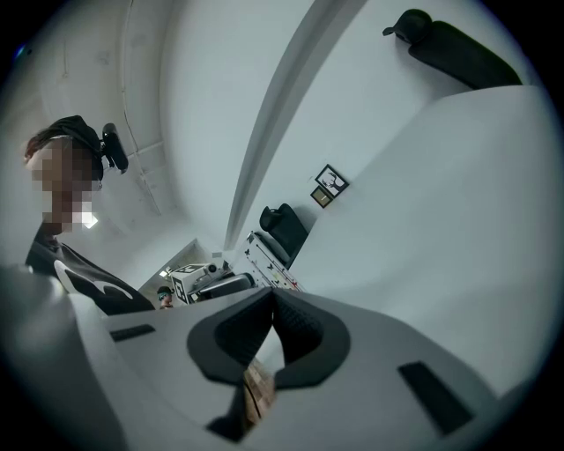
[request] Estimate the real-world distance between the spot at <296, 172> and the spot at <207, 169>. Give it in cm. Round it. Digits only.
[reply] 91
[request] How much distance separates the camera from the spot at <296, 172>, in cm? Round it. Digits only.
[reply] 93
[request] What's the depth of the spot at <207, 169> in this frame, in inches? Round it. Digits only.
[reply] 47
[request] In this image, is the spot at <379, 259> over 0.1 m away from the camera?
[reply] Yes.
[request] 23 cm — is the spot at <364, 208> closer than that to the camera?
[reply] No.
